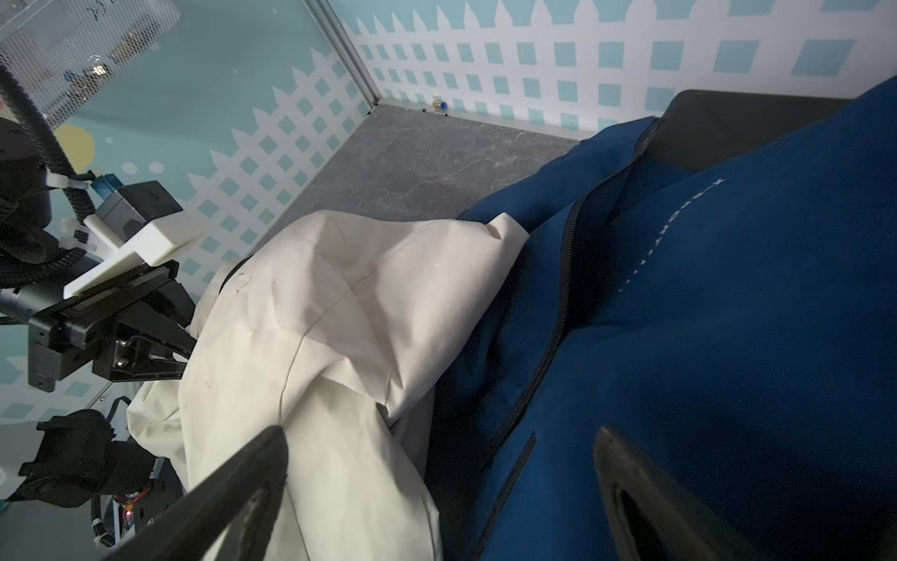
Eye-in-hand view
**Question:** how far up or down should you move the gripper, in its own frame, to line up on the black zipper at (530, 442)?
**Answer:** Go 62 millimeters down.

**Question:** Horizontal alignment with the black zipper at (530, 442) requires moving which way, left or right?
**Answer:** Hmm, right.

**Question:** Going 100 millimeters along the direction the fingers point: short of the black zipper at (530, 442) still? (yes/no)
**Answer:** no

